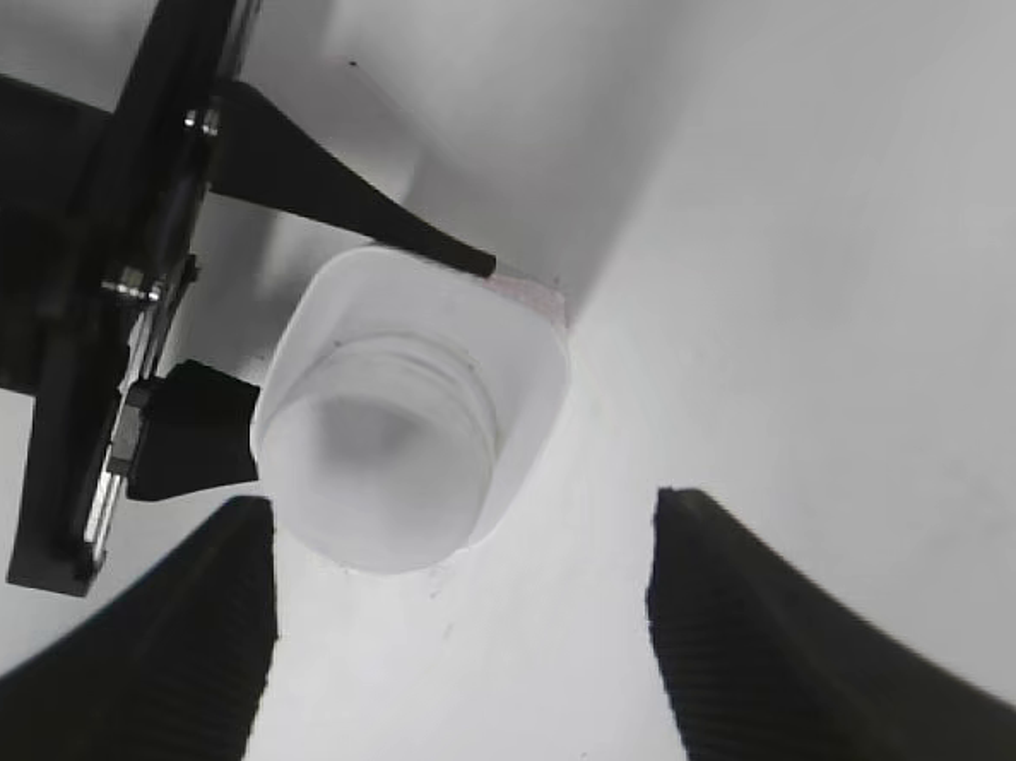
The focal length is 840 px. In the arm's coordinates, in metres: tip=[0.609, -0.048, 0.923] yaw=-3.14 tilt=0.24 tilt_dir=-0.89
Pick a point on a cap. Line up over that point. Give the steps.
Cap: at (382, 467)
Spot straight below the gripper: (470, 535)
Gap right in the picture ≈ -0.014 m
Gap up in the picture ≈ 0.010 m
Picture right, in the arm's axes = (cos(yaw), sin(yaw)) = (cos(-3.14), sin(-3.14)) = (-1.000, -0.002)
Picture up, in the arm's axes = (-sin(yaw), cos(yaw)) = (0.002, -1.000)
Move = gap right * picture right + gap up * picture up = -0.014 * (-1.000, -0.002) + 0.010 * (0.002, -1.000) = (0.014, -0.010) m
Target = tip + move = (0.609, -0.048) + (0.014, -0.010) = (0.623, -0.058) m
Distance to move = sqrt(0.014^2 + (-0.010)^2) = 0.017 m
Lined up before moving (within 0.02 m)? 0.017 < 0.02, so yes
